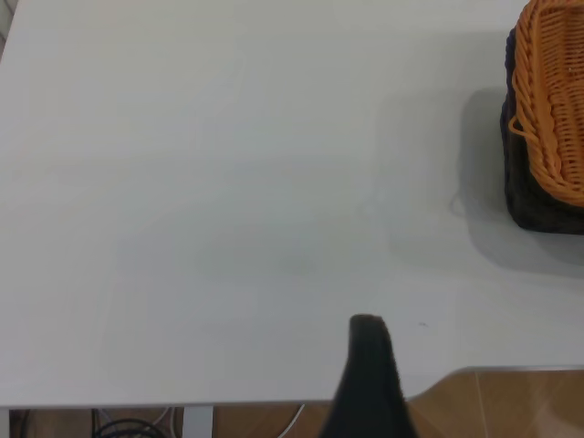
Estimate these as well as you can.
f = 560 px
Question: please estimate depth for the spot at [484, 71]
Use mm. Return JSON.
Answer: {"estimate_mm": 598}

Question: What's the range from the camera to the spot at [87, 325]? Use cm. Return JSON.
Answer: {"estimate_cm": 47.9}

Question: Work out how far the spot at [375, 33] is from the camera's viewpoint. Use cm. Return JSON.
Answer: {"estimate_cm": 62.0}

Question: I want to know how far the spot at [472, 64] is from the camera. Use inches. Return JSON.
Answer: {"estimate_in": 23.7}

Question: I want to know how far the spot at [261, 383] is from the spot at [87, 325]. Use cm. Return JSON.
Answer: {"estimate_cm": 15.7}

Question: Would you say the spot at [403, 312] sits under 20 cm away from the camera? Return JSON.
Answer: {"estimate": false}

